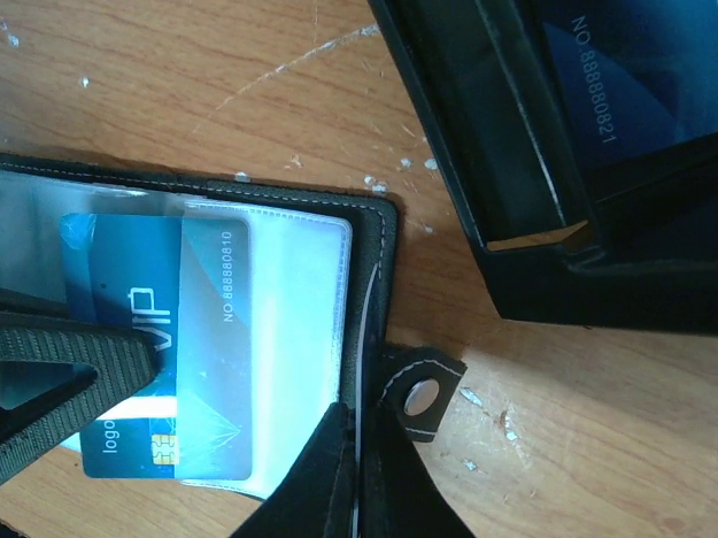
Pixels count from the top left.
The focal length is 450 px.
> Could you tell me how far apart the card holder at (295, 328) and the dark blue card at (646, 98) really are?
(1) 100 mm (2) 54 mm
1
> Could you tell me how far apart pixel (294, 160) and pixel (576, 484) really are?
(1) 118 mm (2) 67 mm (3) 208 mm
1
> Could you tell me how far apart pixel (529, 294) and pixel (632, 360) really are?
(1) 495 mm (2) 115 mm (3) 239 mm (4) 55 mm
4
